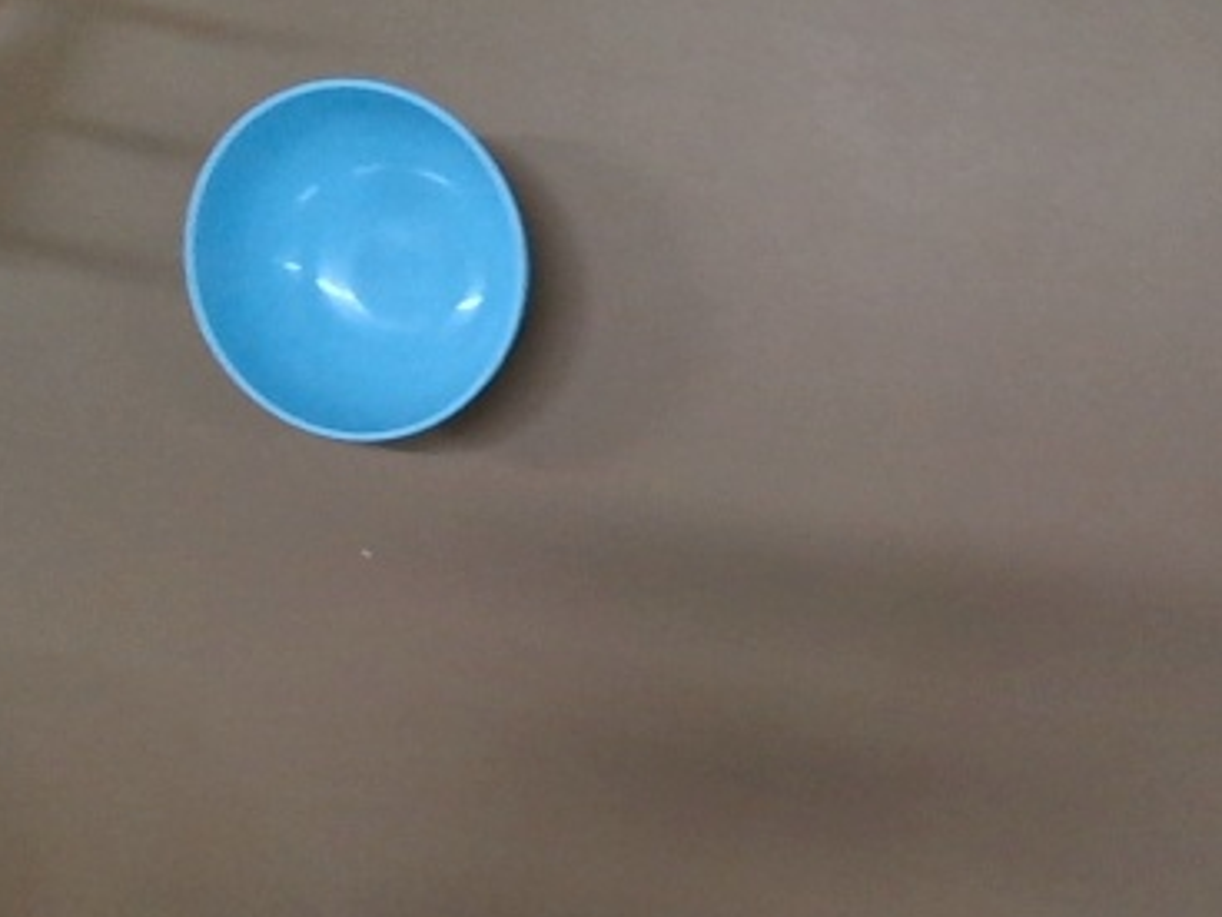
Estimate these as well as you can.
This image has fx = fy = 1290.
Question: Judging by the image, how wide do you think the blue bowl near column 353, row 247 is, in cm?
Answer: 13.0cm

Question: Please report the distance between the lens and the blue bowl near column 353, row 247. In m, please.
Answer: 0.523m

